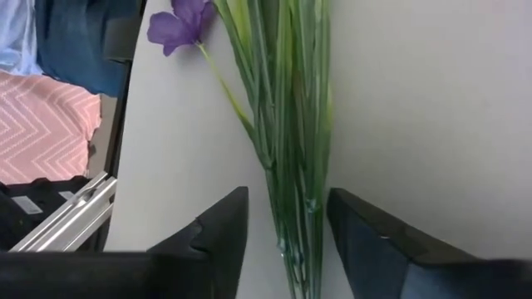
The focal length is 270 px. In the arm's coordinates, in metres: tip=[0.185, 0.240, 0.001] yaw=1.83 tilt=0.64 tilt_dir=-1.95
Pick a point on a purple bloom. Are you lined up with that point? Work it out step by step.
Purple bloom: pixel (176, 29)
Going straight down, the gripper lands at: (292, 196)
Gap right in the picture ≈ -0.062 m
Gap up in the picture ≈ 0.081 m
Picture right, in the arm's axes = (cos(yaw), sin(yaw)) = (cos(1.83), sin(1.83)) = (-0.256, 0.967)
Picture up, in the arm's axes = (-sin(yaw), cos(yaw)) = (-0.967, -0.256)
Move = gap right × picture right + gap up × picture up = -0.062 × (-0.256, 0.967) + 0.081 × (-0.967, -0.256) = (-0.062, -0.081) m
New position = tip + move = (0.185, 0.240) + (-0.062, -0.081) = (0.123, 0.159) m
Distance to move = √((-0.062)² + (-0.081)²) = 0.102 m
Lined up (within 0.02 m)? 0.102 ≥ 0.02, so no
